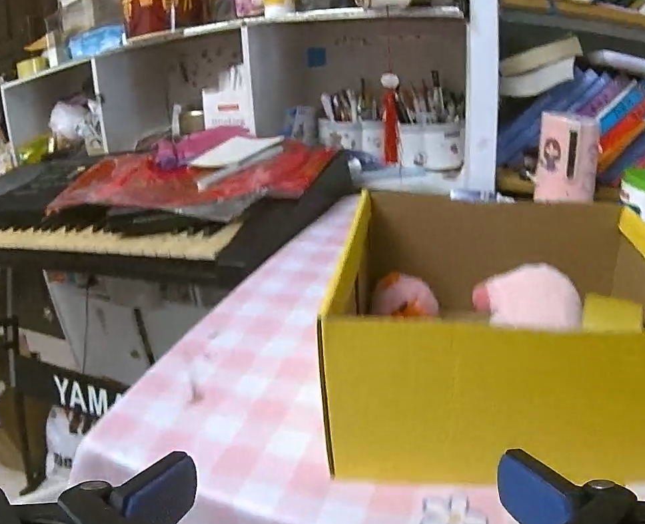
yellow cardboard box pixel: column 508, row 403
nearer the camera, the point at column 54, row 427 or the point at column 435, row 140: The point at column 435, row 140.
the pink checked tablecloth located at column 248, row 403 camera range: 356 mm.
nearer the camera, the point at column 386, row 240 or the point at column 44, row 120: The point at column 386, row 240.
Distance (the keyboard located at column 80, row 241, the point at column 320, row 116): 534 mm.
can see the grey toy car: No.
